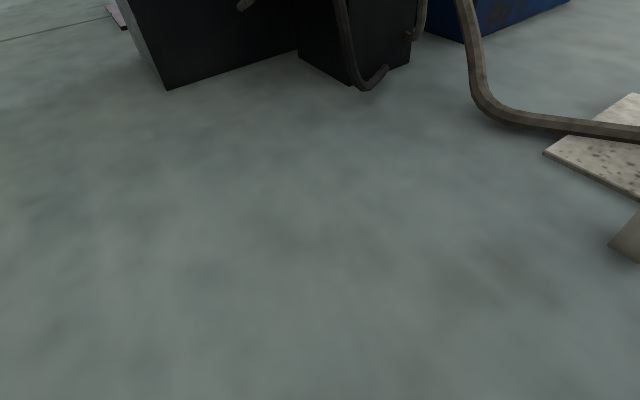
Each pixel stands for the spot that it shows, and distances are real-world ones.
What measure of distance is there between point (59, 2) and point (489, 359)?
9.504ft

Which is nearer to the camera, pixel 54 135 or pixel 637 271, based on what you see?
pixel 637 271

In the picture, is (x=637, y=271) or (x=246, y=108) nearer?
(x=637, y=271)

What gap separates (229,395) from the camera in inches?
17.32

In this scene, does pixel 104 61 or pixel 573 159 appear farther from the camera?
pixel 104 61

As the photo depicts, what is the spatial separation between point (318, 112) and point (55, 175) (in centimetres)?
68.9

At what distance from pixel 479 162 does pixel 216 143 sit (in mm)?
646

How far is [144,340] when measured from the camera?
50.1 cm

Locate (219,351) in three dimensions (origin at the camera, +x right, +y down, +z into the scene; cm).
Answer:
(-14.8, 22.4, 48.2)

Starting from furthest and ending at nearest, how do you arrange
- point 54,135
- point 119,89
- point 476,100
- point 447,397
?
point 119,89 → point 54,135 → point 476,100 → point 447,397

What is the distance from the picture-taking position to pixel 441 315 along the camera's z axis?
1.628 ft

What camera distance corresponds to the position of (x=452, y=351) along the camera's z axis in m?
0.459

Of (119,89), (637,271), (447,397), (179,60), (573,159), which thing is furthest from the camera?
(119,89)

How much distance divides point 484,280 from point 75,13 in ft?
8.015

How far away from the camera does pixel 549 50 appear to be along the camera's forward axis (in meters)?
1.105

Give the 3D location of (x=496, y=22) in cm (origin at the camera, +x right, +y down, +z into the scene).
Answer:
(64.9, -65.3, 120.0)

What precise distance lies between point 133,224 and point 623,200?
972mm

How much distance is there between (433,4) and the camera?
120.5 centimetres

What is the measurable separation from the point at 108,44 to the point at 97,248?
4.092 ft

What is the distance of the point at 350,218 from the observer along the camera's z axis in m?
0.644

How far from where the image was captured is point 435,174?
71.6cm

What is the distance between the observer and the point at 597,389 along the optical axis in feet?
1.363

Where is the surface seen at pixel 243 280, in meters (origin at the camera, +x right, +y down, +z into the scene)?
(-0.132, 0.139, 0.563)
